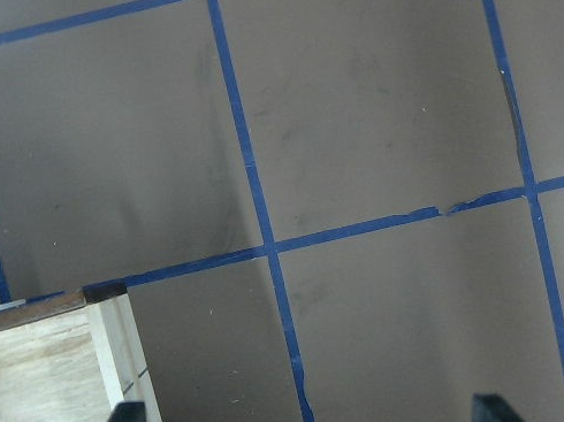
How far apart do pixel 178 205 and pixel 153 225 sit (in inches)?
1.16

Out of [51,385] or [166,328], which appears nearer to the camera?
[51,385]

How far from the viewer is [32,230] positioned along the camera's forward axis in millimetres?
475

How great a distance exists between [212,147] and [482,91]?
245 millimetres

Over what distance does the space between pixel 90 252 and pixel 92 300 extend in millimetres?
185

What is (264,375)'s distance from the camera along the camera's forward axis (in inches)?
19.04

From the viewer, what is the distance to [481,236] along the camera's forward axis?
48.4 centimetres

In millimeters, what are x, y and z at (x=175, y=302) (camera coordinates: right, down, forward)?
(-96, 83, 480)

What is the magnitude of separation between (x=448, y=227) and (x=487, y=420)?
36.4 cm

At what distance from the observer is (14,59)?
1.539ft

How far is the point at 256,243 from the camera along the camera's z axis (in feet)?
1.574

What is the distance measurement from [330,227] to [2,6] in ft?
1.155

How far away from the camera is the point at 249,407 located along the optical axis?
0.484 meters

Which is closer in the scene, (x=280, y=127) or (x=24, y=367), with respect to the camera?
(x=24, y=367)

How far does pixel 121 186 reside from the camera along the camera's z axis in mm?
475

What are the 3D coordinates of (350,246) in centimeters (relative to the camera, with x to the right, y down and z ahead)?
(6.1, 3.2, 48.2)

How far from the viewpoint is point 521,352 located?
488 millimetres

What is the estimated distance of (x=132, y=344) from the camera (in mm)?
356

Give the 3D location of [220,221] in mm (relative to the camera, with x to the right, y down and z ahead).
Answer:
(-55, 9, 479)

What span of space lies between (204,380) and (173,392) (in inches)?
1.21
